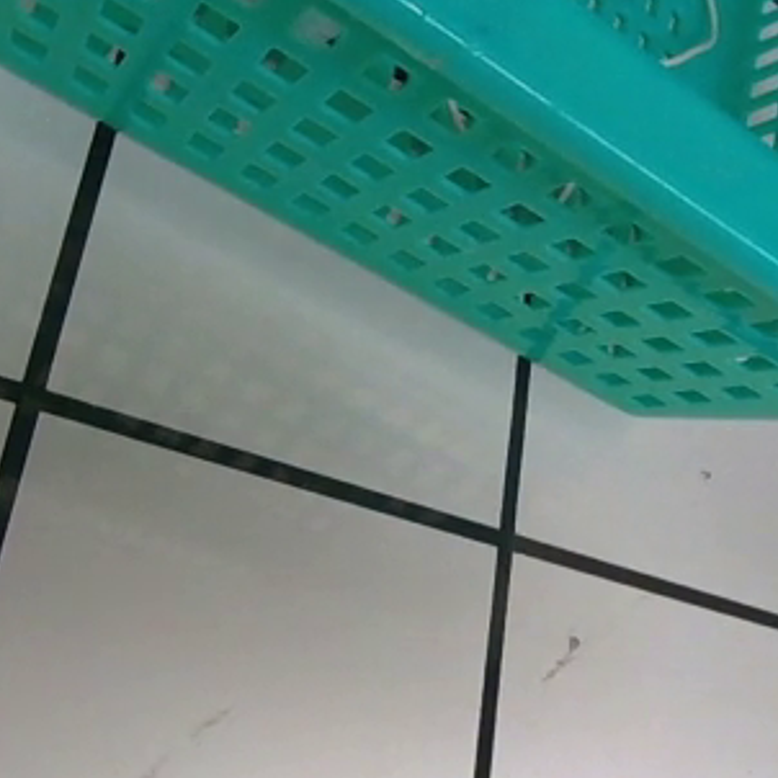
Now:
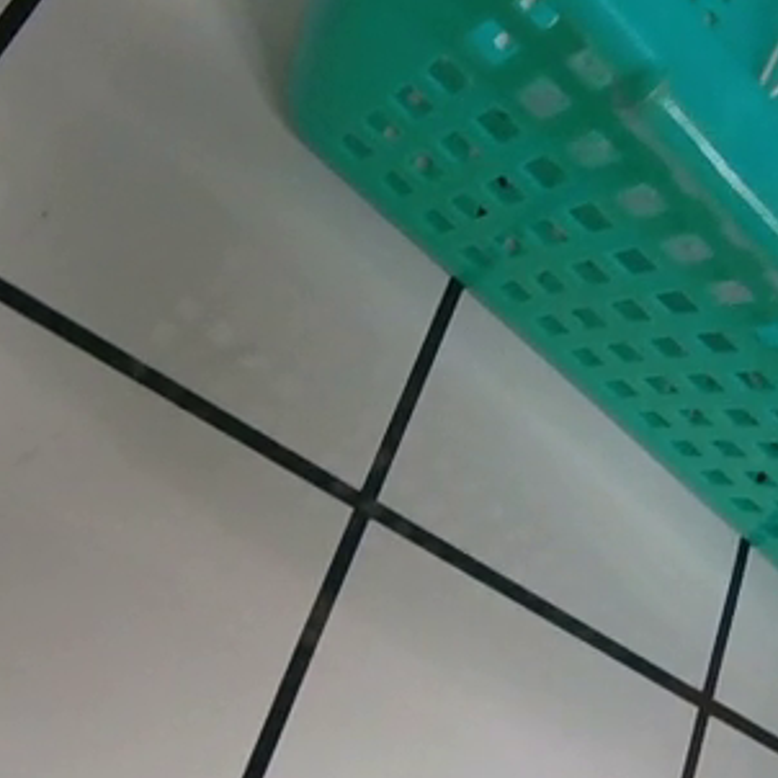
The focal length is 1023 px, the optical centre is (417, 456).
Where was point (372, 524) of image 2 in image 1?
[44, 417]
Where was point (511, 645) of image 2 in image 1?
[251, 520]
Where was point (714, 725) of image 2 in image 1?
[521, 561]
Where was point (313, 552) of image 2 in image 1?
out of view
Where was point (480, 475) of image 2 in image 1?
[176, 338]
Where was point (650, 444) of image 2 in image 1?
[377, 267]
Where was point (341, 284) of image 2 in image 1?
out of view
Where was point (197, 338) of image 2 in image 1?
out of view
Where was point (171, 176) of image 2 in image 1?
out of view
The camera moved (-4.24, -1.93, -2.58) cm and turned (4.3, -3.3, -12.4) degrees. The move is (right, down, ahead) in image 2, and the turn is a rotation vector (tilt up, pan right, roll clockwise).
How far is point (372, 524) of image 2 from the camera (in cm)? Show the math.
Same point in image 1: (44, 417)
Lens distortion: small
Corrected for the turn = (44, 417) rotated by (-4.3, 3.3, 12.4) degrees = (118, 422)
Shift in x = 118 - 372 = -254 px
Pixels from centre = 118 - 417 = -299 px
Depth = (focal length · move right - pixels from centre · move ahead) / shift = (1023 · (-4.24) - (-299) · (-2.58)) / (-254) = (-4337.52 - 771.42) / (-254) = -5108.94 / (-254) = 20.1 cm
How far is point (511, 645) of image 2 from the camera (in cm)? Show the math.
Same point in image 1: (251, 520)
Lens distortion: small
Corrected for the turn = (251, 520) rotated by (-4.3, 3.3, 12.4) degrees = (292, 565)
Shift in x = 292 - 511 = -219 px
Pixels from centre = 292 - 417 = -125 px
Depth = (focal length · move right - pixels from centre · move ahead) / shift = (1023 · (-4.24) - (-125) · (-2.58)) / (-219) = (-4337.52 - 322.5) / (-219) = -4660.02 / (-219) = 21.3 cm
